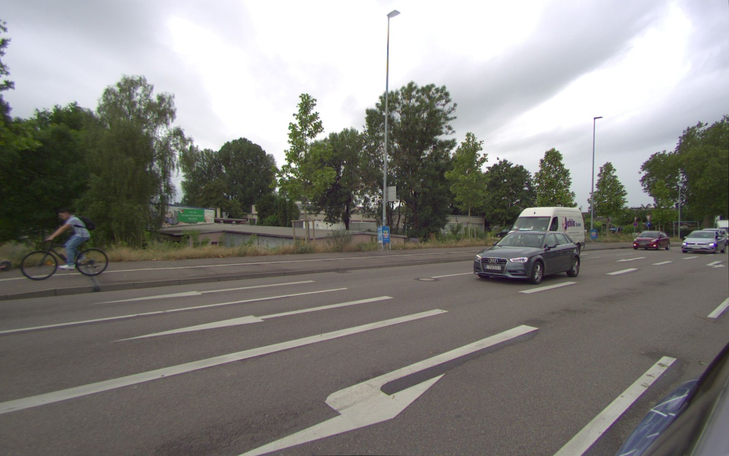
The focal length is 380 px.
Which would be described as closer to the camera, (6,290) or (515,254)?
(6,290)

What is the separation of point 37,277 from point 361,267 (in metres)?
8.90

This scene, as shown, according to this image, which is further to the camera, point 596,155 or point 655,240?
point 596,155

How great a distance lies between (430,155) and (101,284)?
37709 mm

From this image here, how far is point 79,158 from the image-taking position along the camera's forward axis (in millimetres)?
35324

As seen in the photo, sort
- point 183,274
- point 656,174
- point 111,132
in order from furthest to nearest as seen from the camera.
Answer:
1. point 656,174
2. point 111,132
3. point 183,274

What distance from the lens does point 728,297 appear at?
805 cm

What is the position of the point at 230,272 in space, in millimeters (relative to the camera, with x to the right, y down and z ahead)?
(-3778, 1362, 11013)

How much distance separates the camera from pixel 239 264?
495 inches

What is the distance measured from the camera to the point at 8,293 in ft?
25.1

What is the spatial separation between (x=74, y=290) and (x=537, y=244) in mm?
11583

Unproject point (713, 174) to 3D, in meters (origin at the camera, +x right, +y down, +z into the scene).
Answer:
(49.48, -6.52, 52.71)

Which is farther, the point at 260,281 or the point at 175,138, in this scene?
the point at 175,138

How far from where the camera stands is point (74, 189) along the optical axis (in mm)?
34136

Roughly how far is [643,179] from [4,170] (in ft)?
281

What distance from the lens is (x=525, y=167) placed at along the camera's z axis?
78.6 meters

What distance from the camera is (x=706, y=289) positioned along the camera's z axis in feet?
30.0

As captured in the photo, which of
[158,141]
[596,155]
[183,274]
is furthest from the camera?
[596,155]

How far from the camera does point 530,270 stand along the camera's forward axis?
9.86m

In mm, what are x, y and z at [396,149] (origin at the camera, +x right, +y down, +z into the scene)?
(3797, -7379, 39278)

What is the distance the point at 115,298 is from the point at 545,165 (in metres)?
35.3

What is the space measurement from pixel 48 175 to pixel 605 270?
43.4 metres

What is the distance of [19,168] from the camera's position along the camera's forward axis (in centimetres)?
3461
